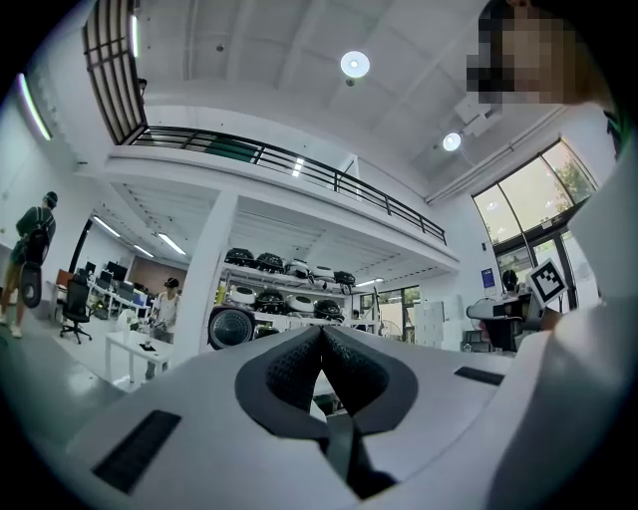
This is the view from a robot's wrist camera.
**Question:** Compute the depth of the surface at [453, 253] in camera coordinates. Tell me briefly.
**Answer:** Looks like 327 centimetres.

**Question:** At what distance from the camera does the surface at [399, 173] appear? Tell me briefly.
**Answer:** Looks like 391 centimetres.

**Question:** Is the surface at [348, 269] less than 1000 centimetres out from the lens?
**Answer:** Yes

